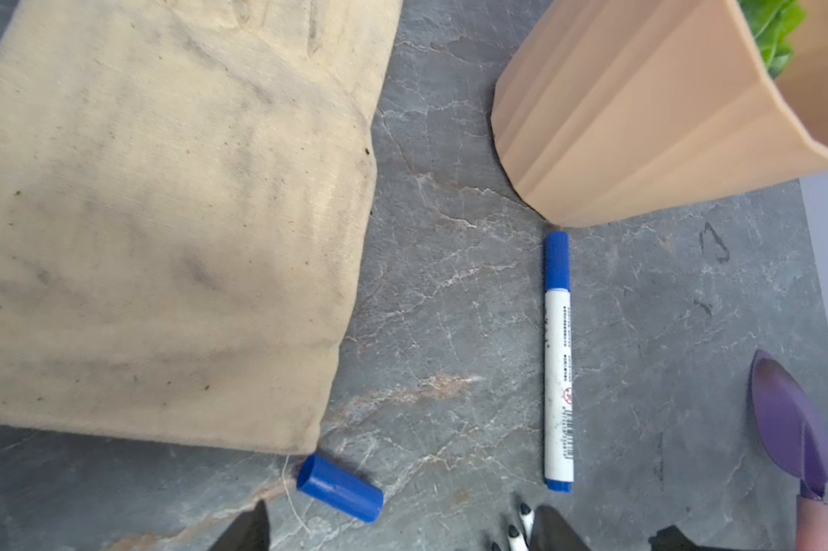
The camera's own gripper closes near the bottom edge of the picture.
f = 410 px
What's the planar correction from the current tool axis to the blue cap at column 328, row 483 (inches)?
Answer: left: 0.9 inches, down: 1.5 inches
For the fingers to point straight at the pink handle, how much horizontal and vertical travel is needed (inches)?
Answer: right: 12.7 inches, down: 7.9 inches
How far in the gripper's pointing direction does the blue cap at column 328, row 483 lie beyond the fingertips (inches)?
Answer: 1.9 inches
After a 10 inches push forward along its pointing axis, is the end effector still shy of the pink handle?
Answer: no
